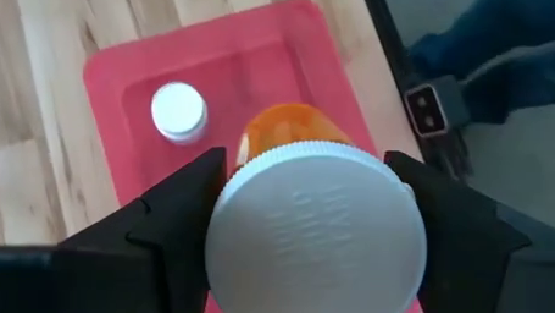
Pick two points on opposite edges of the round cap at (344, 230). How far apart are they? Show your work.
True size ≈ 4.3 cm
Opposite edges: (209, 230), (423, 230)
Size in pixels = 423 - 209 = 214 px
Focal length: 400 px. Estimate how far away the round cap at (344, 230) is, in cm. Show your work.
Depth = focal length × true size / size in pixels = 400 × 4.3 / 214 = 8.0 cm
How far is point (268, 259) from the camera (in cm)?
7.7
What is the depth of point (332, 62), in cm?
32.5
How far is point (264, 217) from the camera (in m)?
0.076
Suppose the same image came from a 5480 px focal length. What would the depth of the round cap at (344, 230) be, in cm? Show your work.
Depth = focal length × true size / size in pixels = 5480 × 4.3 / 214 = 110.1 cm
